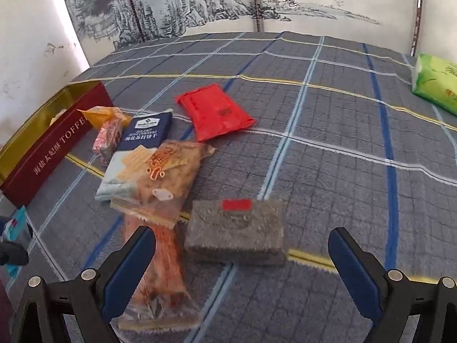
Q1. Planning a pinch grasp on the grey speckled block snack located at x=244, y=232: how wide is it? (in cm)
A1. 3.9 cm.

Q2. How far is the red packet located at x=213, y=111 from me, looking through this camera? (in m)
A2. 0.230 m.

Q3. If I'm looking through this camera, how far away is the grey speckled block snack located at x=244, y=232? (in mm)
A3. 121 mm.

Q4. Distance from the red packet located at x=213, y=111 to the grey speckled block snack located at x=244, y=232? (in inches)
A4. 5.9 in.

